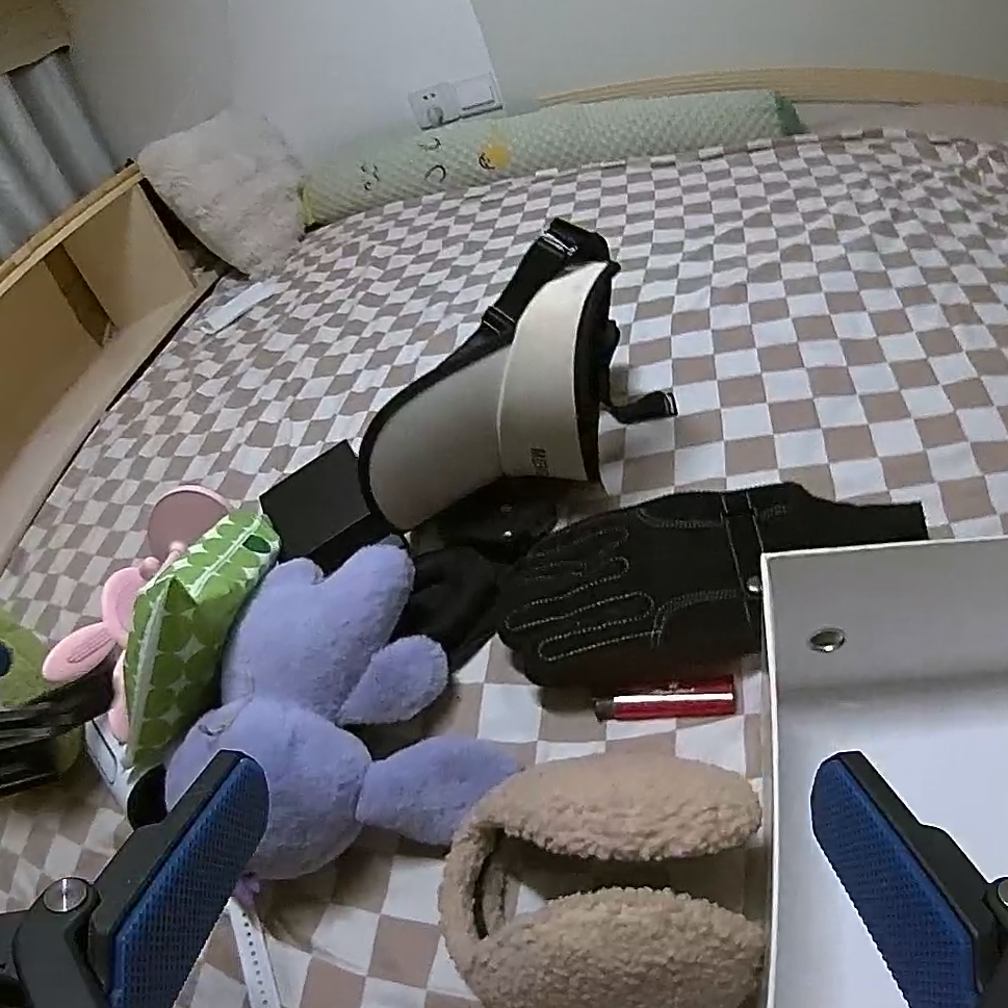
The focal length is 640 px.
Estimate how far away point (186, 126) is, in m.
0.969
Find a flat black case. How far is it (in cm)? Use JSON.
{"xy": [318, 504], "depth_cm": 48.6}
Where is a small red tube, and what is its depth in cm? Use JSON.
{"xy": [669, 701], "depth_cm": 34.3}
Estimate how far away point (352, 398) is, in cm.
64.4
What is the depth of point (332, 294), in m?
0.824
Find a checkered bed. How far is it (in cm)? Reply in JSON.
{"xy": [900, 272], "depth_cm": 53.5}
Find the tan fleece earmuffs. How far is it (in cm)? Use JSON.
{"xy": [600, 899], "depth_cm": 20.5}
